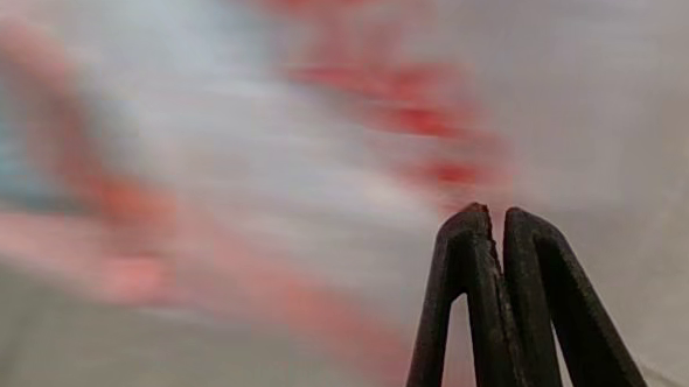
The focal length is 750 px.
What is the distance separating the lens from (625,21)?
0.39m

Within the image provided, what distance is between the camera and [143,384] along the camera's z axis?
0.45 meters

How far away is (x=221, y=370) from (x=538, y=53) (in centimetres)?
24.9

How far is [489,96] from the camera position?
0.40 metres

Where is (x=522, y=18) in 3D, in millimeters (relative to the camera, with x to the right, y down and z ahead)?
(94, -92, 399)

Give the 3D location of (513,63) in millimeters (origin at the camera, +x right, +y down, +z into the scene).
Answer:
(90, -69, 399)

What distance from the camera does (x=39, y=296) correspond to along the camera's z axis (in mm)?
466

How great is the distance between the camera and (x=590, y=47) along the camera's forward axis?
39.0cm

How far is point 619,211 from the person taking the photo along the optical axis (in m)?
0.38

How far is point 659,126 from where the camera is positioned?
1.247 ft

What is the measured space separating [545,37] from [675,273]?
0.14 meters

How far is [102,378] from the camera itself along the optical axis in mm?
453

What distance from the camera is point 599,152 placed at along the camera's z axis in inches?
15.25

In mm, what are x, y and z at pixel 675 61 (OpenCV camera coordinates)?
(171, -69, 379)
